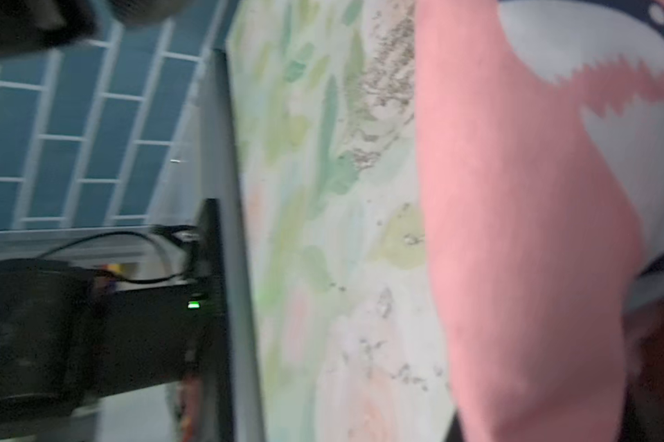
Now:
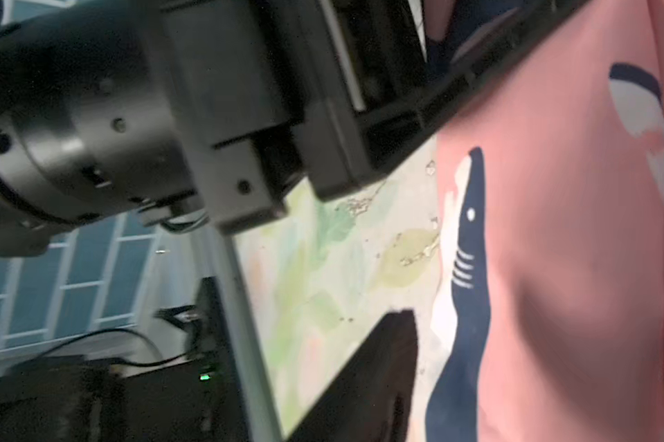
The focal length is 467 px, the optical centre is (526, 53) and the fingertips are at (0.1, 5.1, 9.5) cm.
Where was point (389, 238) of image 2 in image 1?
[394, 206]
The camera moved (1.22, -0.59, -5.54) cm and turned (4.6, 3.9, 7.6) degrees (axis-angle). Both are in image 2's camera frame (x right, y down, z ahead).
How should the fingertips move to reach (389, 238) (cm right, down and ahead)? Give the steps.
Match in image 1: (394, 206)
Lens distortion: small, but non-square pixels can throw off triangulation
Depth ≈ 25.1 cm
Right of the camera ≈ -7.4 cm
Down from the camera ≈ 9.3 cm
Offset = (right, down, depth) - fingertips = (-7.4, 9.3, 25.1) - (0.1, 5.1, 9.5) = (-7.5, 4.2, 15.6) cm
Is that point where the fingertips would close? no
